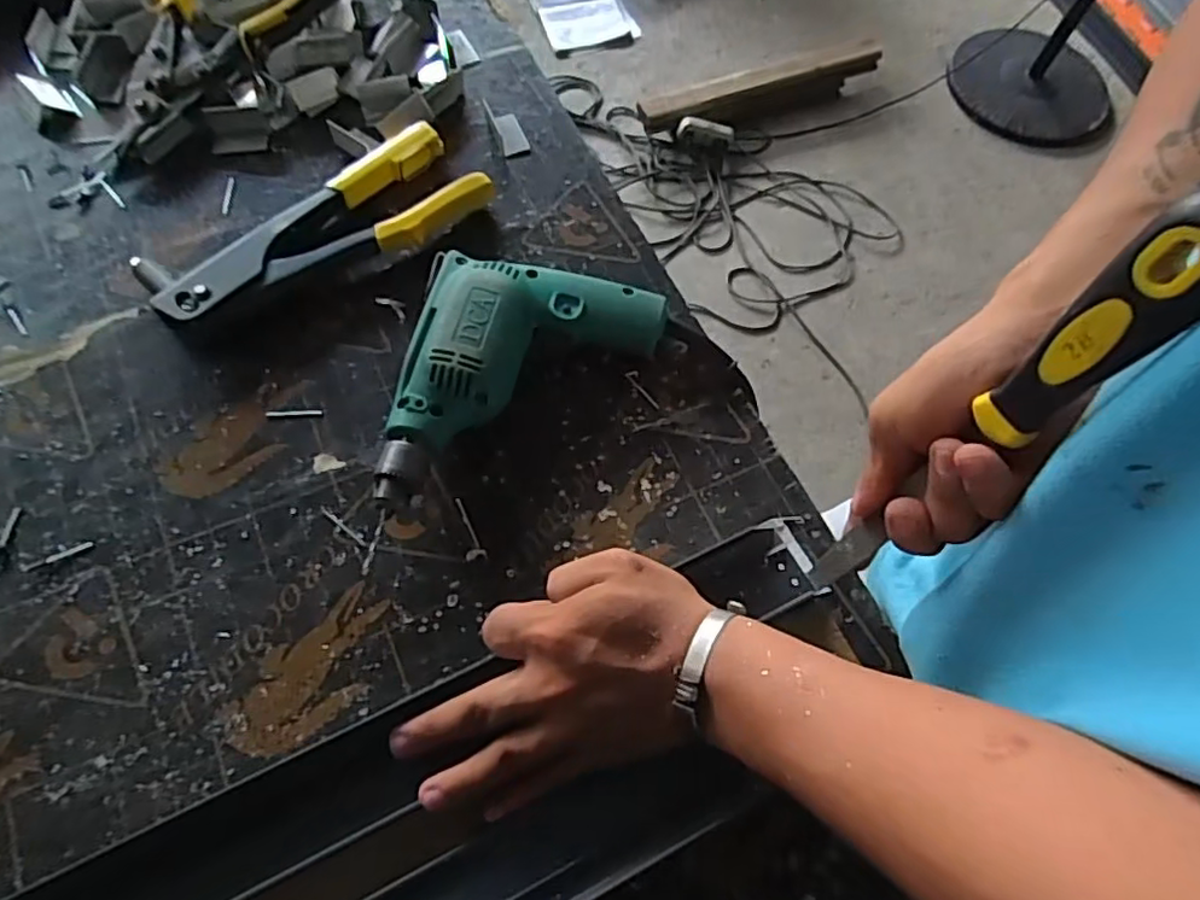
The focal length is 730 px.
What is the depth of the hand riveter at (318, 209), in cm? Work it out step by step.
Edge pixels: (166, 321), (481, 172)
Actual span ≈ 25.7 cm
Span in the image = √((481 − 166)² + (321 − 172)²) = 348 px
Distance = focal length × actual span / span in the image = 730 × 25.7 / 348 = 53.9 cm
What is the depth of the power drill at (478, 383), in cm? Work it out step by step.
Edge pixels: (375, 483), (667, 300)
Actual span ≈ 22.1 cm
Span in the image = √((667 − 375)² + (483 − 300)²) = 345 px
Distance = focal length × actual span / span in the image = 730 × 22.1 / 345 = 46.8 cm
